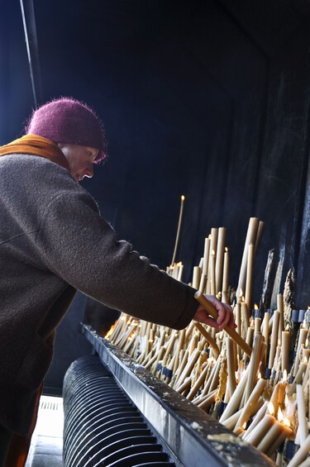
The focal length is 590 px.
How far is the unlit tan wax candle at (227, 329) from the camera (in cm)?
168.6
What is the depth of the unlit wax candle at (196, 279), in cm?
330.3
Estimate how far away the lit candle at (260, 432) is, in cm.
139.4
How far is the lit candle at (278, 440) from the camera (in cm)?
141.6
